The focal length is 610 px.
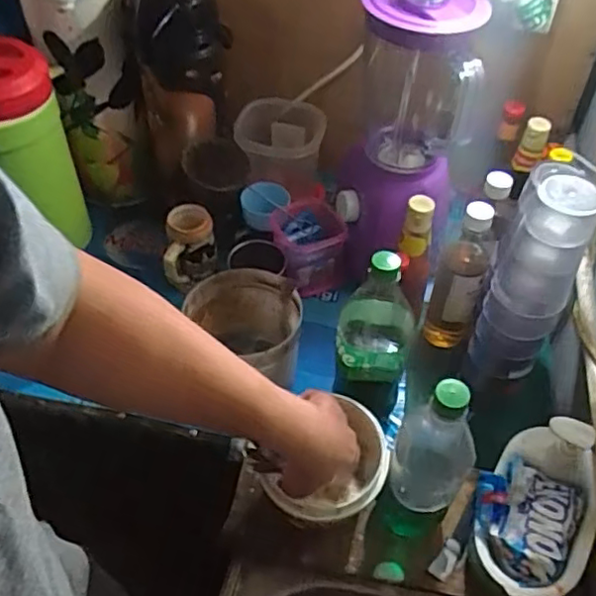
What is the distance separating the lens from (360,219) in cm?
91.8

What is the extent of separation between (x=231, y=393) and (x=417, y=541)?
0.332m

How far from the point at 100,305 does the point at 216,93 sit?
0.568 m

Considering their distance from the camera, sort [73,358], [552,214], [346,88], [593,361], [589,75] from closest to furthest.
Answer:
[73,358]
[552,214]
[593,361]
[589,75]
[346,88]

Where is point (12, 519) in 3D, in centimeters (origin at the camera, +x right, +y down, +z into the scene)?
(-12.6, 9.8, 27.2)

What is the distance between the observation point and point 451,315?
84.1 centimetres

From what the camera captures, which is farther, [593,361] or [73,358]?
[593,361]

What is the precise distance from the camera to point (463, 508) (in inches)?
27.86

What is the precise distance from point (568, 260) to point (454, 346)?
304 millimetres

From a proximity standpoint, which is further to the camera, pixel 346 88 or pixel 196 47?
pixel 346 88

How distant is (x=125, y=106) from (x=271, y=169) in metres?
0.242

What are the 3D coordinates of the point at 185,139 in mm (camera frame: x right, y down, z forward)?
(-171, -242, 958)

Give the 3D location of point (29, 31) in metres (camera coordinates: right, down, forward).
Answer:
(-0.377, -0.374, 0.906)

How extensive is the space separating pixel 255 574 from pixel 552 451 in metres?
0.367

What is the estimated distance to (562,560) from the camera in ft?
1.946

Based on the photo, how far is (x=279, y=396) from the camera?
1.720ft

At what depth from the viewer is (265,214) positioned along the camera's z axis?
0.949 metres

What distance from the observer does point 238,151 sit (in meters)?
0.967

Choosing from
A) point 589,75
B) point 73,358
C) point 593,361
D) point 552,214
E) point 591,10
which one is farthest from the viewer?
point 589,75

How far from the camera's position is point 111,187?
1.066 metres

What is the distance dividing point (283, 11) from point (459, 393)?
0.850 m

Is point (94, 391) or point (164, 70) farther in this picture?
point (164, 70)

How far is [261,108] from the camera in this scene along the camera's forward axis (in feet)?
3.475
